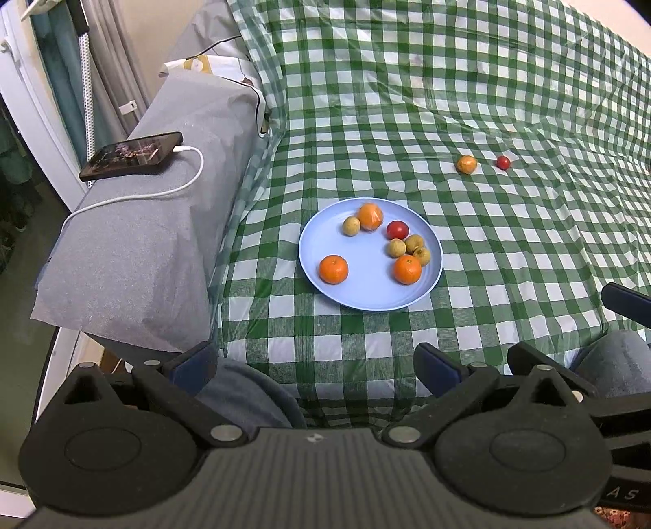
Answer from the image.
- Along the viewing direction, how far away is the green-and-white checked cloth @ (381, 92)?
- 23.9 inches
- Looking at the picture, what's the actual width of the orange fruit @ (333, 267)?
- 1.4 inches
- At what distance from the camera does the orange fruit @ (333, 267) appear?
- 14.8 inches
